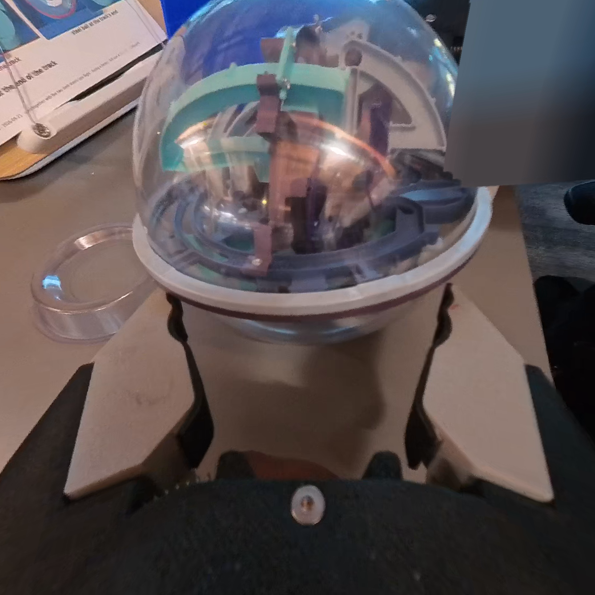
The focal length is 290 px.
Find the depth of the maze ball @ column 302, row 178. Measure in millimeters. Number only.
88
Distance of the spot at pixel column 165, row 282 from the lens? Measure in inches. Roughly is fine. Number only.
4
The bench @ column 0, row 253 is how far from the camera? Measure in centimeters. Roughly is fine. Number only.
26
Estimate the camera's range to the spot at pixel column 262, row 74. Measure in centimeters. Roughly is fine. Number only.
9
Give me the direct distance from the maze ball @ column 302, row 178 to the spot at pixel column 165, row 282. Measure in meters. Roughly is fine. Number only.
0.05
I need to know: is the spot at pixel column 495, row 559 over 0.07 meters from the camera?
no
